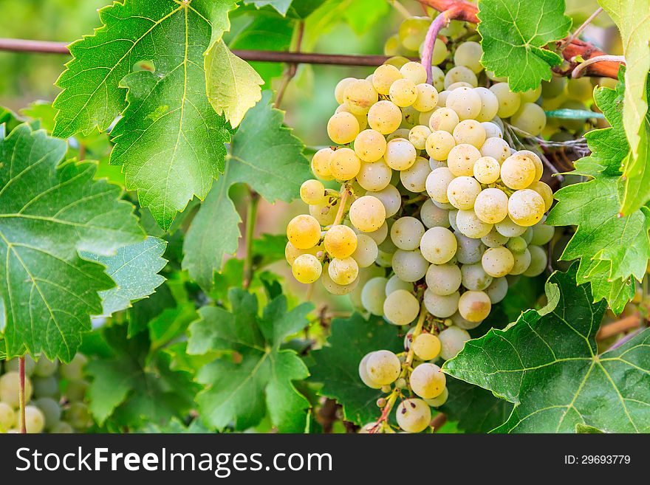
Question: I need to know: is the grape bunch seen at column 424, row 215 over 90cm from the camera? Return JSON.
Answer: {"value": false}

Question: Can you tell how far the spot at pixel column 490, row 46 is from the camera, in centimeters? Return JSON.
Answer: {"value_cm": 44.8}

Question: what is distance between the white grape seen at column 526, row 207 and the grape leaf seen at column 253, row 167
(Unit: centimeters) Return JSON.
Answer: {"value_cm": 18.5}

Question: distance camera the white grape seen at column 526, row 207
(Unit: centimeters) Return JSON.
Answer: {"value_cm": 41.6}

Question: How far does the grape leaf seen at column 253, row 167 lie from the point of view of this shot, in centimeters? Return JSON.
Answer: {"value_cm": 55.1}

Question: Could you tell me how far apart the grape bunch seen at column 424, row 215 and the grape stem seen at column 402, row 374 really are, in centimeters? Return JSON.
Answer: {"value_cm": 7.6}

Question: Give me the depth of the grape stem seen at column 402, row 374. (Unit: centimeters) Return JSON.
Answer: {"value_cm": 46.5}

